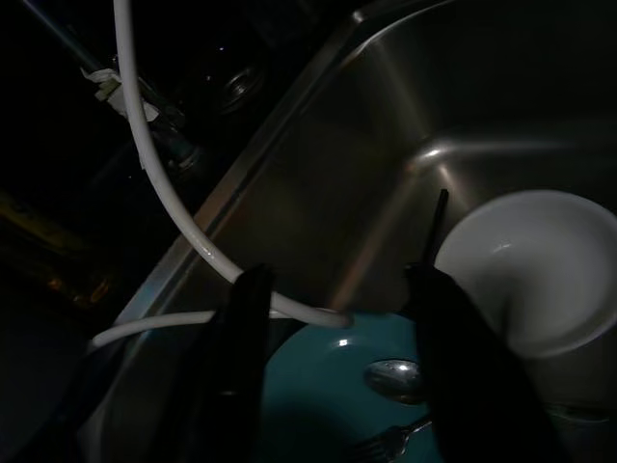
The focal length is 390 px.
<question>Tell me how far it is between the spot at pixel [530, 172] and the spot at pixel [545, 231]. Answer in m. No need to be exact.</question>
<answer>Roughly 0.10 m.</answer>
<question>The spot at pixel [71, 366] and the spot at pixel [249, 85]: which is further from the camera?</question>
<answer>The spot at pixel [249, 85] sits farther back.</answer>
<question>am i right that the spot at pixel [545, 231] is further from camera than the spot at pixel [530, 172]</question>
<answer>No.</answer>
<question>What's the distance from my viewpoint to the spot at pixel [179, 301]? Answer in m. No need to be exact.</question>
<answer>It's 0.34 m away.</answer>
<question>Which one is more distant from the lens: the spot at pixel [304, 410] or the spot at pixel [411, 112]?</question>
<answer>The spot at pixel [411, 112] sits farther back.</answer>
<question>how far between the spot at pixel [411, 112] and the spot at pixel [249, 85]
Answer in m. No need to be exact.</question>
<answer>Best guess: 0.19 m.</answer>
